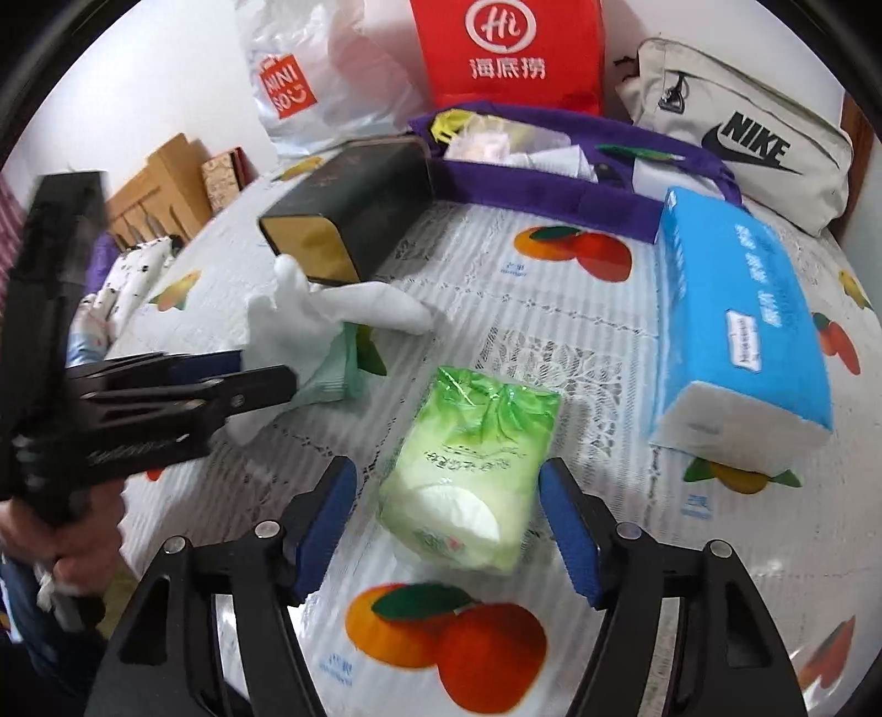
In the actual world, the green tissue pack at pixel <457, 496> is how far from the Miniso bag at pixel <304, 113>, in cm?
49.0 cm.
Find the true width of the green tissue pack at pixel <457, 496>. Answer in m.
0.053 m.
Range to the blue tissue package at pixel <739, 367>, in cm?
9.1 cm.
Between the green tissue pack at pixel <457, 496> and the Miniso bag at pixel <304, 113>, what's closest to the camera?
The green tissue pack.
